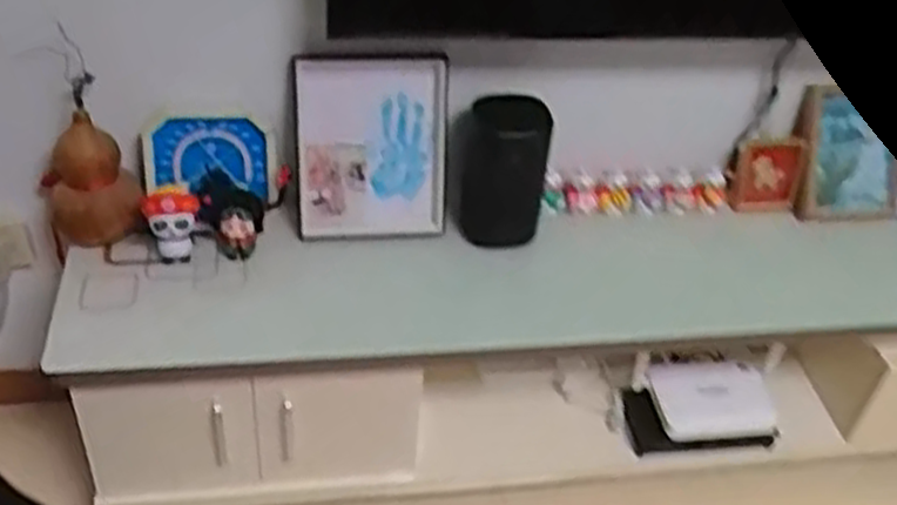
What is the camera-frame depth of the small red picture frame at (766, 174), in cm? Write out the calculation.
Edges: (731, 174), (802, 174)
True size parallel to the image plane ≈ 11.4 cm
Size in the image = 802 − 731 = 71 px
Focal length ≈ 930 px
Depth = focal length × true size / size in the image = 930 × 11.4 / 71 = 149.3 cm
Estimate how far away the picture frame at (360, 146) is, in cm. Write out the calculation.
Edges: (370, 55), (370, 236)
True size parallel to the image plane ≈ 27.3 cm
Size in the image = 236 − 55 = 181 px
Depth = focal length × true size / size in the image = 930 × 27.3 / 181 = 140.3 cm
